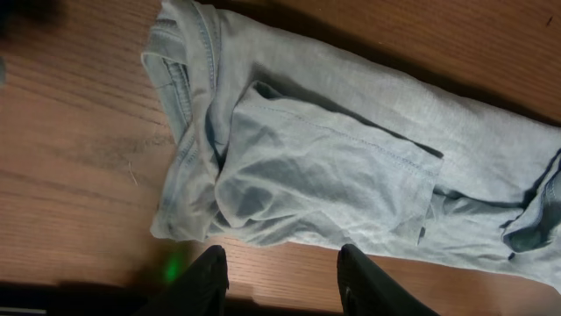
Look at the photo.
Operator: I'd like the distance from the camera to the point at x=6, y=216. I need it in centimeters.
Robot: 23.1
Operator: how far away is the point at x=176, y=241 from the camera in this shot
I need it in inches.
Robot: 10.4
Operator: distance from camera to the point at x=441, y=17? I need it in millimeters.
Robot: 183
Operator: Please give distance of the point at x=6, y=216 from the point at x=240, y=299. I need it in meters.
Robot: 0.228
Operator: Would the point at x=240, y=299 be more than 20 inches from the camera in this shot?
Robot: nope
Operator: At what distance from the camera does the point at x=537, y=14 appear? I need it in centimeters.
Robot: 18.8
